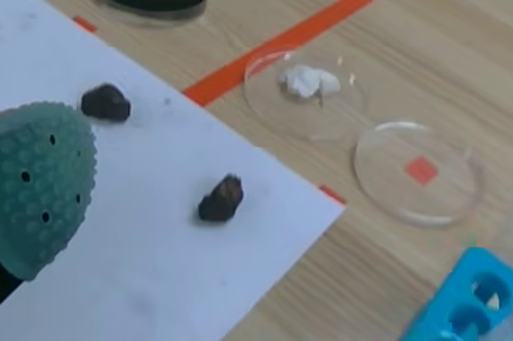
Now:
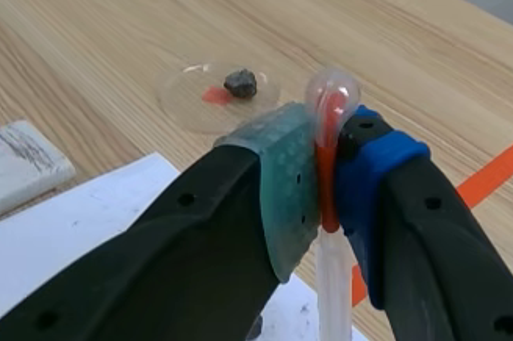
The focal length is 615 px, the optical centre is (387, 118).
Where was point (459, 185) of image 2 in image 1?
[300, 21]
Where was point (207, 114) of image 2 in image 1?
out of view
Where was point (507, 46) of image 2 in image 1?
out of view
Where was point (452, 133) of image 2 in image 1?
out of view
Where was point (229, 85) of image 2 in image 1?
out of view
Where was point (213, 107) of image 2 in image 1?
out of view
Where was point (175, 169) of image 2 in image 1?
out of view
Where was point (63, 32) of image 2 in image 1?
out of view
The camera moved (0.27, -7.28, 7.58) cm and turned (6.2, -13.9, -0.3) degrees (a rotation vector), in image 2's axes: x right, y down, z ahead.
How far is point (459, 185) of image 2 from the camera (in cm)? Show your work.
In image 1: (300, 21)
Lens distortion: small
With the camera's turn undone = (300, 21) rotated by (-6.2, 13.9, 0.3) degrees = (451, 89)
Parallax in y = 89 − 185 = -96 px
Pixels from centre = 89 − 118 = -29 px
Depth = (focal length × move down − pixels from centre × move ahead) / parallax = (615 × (-7.28) − (-29) × 7.58) / (-96) = (-4477.2 − (-219.82)) / (-96) = -4257.38 / (-96) = 44.3 cm
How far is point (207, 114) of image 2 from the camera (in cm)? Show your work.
In image 1: out of view, so can't triangulate
Depth ≈ 45.6 cm
